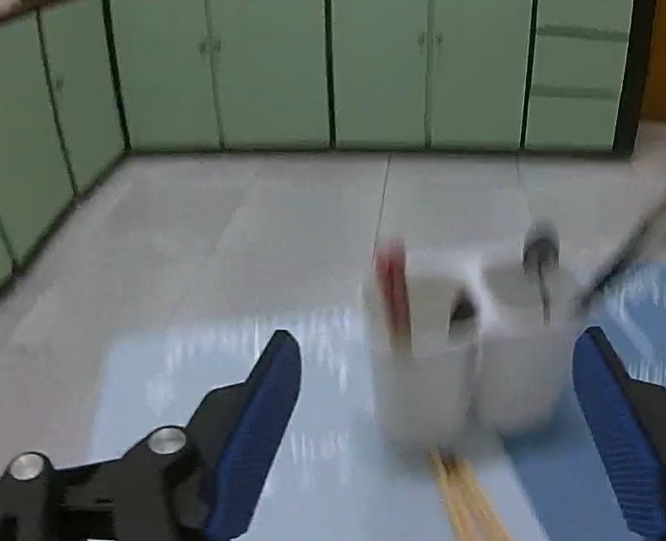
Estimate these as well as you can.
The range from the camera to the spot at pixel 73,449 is 0.977 m.
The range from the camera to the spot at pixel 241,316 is 1.304 m.
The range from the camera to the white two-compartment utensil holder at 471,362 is 0.316 m.
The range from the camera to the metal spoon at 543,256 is 0.342 m.
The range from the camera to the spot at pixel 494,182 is 1.763 m.
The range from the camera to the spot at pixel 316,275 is 1.415 m.
